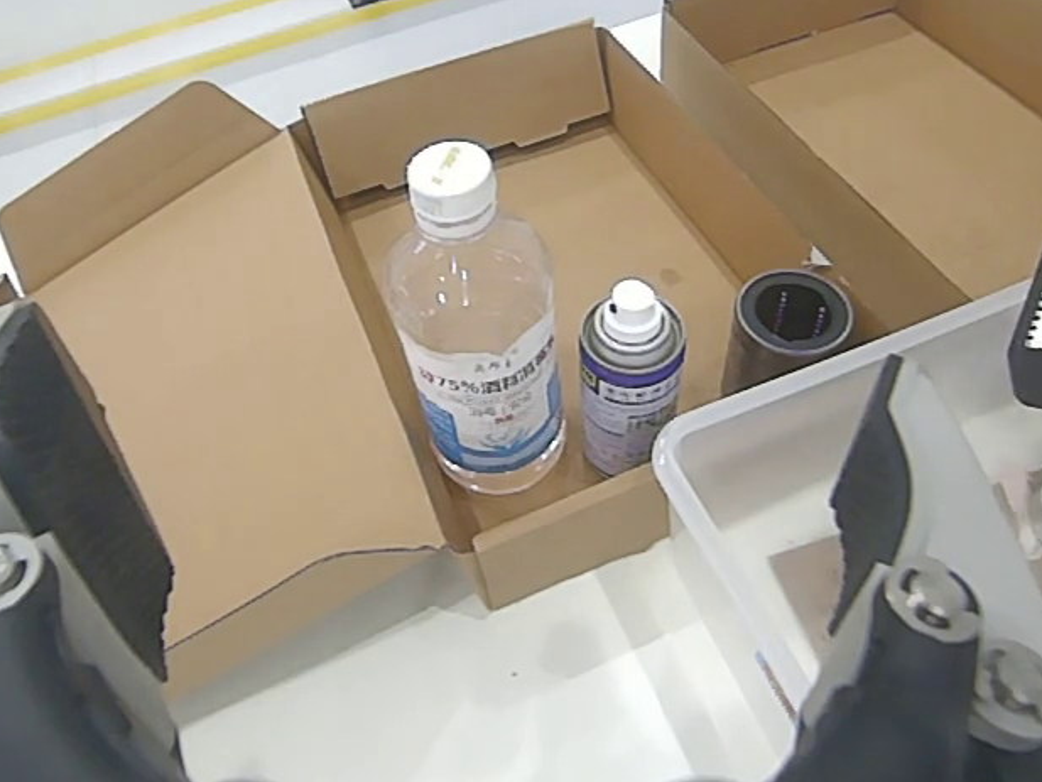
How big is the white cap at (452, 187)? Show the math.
Real span ≈ 3.2 cm
Opposite edges: (445, 141), (459, 232)
Apparent span = √((459 − 445)² + (232 − 141)²) = 92 px
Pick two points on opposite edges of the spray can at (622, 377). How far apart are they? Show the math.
Real span ≈ 4.1 cm
Opposite edges: (581, 377), (681, 377)
Apparent span = 681 − 581 = 100 px
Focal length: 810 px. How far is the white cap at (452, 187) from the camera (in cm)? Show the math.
Distance = focal length × real span / apparent span = 810 × 3.2 / 92 = 28.2 cm
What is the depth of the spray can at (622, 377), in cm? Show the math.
Distance = focal length × real span / apparent span = 810 × 4.1 / 100 = 33.2 cm
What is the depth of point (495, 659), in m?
0.350
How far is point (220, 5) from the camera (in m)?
2.360
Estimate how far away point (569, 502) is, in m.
0.324
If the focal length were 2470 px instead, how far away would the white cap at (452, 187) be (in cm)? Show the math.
Distance = focal length × real span / apparent span = 2470 × 3.2 / 92 = 85.9 cm
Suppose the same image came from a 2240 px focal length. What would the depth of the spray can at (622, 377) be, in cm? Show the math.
Distance = focal length × real span / apparent span = 2240 × 4.1 / 100 = 91.8 cm
